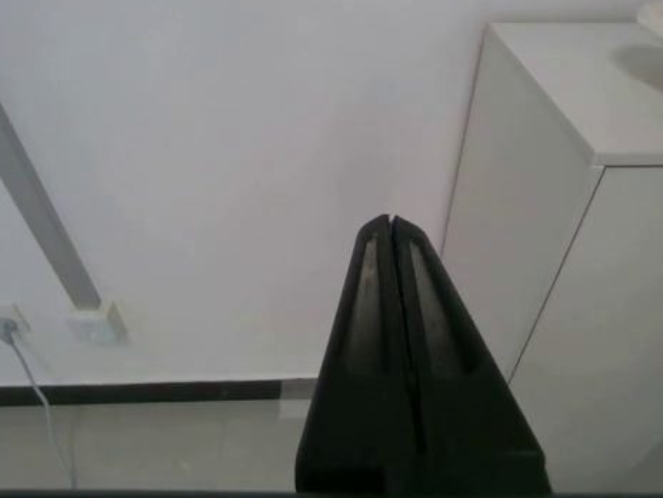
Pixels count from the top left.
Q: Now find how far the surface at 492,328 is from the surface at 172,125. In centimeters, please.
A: 50.8 centimeters
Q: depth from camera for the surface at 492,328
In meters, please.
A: 0.576 meters
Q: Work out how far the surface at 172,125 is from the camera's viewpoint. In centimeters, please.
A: 65.8 centimeters
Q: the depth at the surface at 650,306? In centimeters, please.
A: 44.7 centimeters
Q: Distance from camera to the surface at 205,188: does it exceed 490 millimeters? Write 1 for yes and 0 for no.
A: 1
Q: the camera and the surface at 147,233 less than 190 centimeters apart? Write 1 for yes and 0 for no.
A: 1
